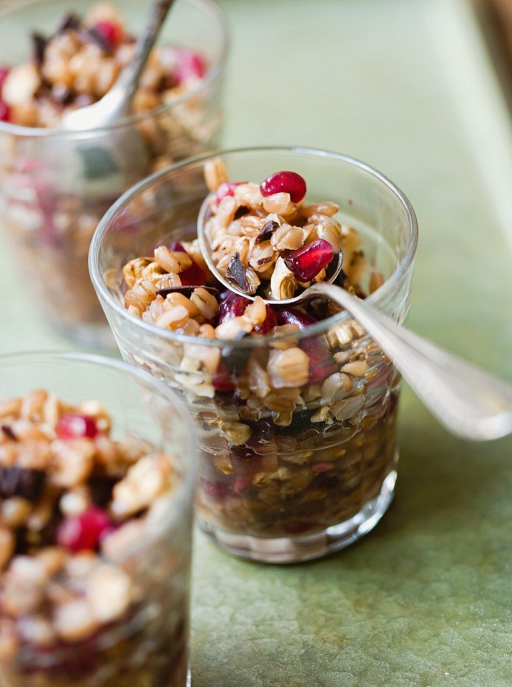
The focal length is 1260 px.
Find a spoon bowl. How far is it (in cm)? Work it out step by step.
Pixel: (233, 286)
Endpoints: (197, 238), (333, 282)
Apparent size = sqrt((333 - 197)^2 + (282 - 238)^2) = 143 px
True size ≈ 3.5 cm
Distance = focal length * true size / apparent size = 1260 * 3.5 / 143 = 30.8 cm
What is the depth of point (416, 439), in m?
0.353
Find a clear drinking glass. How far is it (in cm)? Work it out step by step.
Pixel: (281, 440)
Endpoints: (230, 152), (316, 554)
Apparent size = sqrt((316 - 230)^2 + (554 - 152)^2) = 411 px
True size ≈ 10.1 cm
Distance = focal length * true size / apparent size = 1260 * 10.1 / 411 = 31.0 cm
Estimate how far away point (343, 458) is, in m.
0.303
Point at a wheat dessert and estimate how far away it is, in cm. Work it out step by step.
Pixel: (271, 361)
Endpoints: (219, 160), (313, 531)
Apparent size = sqrt((313 - 219)^2 + (531 - 160)^2) = 383 px
True size ≈ 9.1 cm
Distance = focal length * true size / apparent size = 1260 * 9.1 / 383 = 29.9 cm
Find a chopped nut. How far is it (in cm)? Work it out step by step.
Pixel: (141, 485)
Endpoints: (113, 514), (167, 459)
Apparent size = sqrt((167 - 113)^2 + (514 - 459)^2) = 77 px
True size ≈ 1.5 cm
Distance = focal length * true size / apparent size = 1260 * 1.5 / 77 = 24.5 cm
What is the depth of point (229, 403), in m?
0.286
